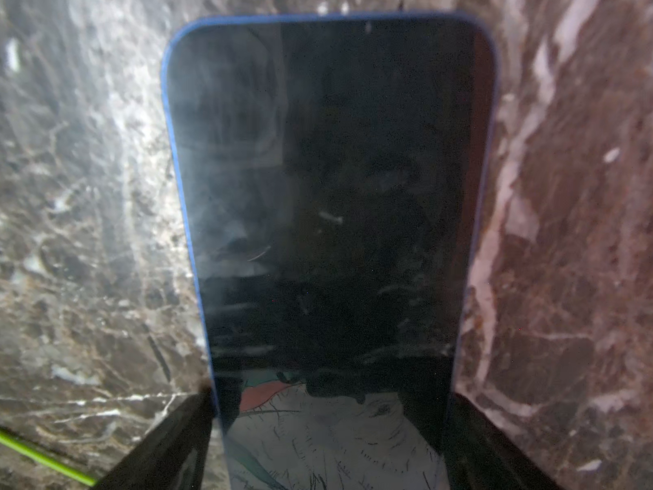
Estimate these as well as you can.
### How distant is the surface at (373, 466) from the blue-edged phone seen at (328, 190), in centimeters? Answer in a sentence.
Measured in 3D, the distance from the blue-edged phone seen at (328, 190) to the surface at (373, 466) is 9.5 centimeters.

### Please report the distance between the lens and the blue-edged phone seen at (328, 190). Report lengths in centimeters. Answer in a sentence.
Seen from the camera, the blue-edged phone seen at (328, 190) lies at a depth of 7.1 centimeters.

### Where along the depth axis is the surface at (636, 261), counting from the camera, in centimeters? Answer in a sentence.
From the viewpoint of this photo, the surface at (636, 261) is 7.9 centimeters away.

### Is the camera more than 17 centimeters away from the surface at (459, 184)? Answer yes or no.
no

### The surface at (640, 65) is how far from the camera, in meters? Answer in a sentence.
Looking through the camera, the surface at (640, 65) is about 0.064 meters away.

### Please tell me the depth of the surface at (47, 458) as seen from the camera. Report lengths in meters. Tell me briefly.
The surface at (47, 458) is at a depth of 0.100 meters.

